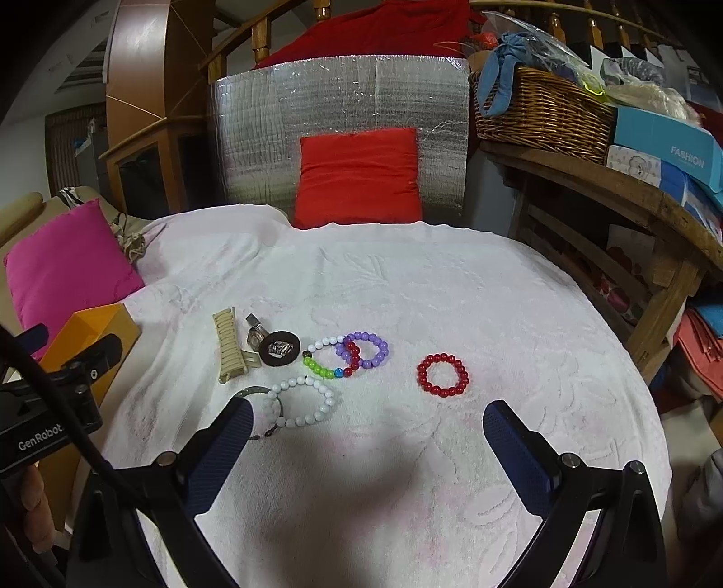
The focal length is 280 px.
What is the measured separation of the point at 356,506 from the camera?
0.598 feet

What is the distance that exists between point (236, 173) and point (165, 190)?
308 mm

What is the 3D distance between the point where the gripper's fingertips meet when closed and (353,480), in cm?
12.0

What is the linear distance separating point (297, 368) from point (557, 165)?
0.626 meters

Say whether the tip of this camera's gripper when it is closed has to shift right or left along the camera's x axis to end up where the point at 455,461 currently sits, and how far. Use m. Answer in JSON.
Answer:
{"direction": "right", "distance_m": 0.076}

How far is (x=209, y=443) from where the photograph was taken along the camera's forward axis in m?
0.071

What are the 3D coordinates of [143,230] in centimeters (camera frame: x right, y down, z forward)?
(-69.2, -27.2, 62.3)

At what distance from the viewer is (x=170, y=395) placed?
26.7 cm

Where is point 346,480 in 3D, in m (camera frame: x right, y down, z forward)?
(-0.016, 0.133, 0.201)

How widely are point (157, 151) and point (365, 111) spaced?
782mm

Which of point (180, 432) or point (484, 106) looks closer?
point (180, 432)

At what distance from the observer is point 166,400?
0.260 m

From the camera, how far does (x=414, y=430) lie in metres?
0.239

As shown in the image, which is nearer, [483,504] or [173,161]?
[483,504]

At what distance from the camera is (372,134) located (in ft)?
2.661

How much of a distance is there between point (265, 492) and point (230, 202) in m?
1.164

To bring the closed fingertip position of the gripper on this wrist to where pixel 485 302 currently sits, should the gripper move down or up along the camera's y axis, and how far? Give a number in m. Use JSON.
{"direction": "up", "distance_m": 0.061}

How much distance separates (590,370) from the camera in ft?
0.905

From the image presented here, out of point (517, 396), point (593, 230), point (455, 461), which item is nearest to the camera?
point (455, 461)

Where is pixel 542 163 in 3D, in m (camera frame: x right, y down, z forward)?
(0.408, -0.359, 0.470)

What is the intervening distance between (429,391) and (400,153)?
82.0 cm

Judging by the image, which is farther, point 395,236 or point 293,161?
point 293,161

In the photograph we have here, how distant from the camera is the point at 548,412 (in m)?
0.238

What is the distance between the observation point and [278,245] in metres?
0.620

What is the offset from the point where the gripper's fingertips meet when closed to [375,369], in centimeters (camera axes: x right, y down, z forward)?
(0.9, 1.8, 16.9)

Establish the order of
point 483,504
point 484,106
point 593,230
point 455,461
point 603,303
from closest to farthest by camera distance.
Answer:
point 483,504 → point 455,461 → point 484,106 → point 603,303 → point 593,230

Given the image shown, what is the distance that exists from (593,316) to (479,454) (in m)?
0.366
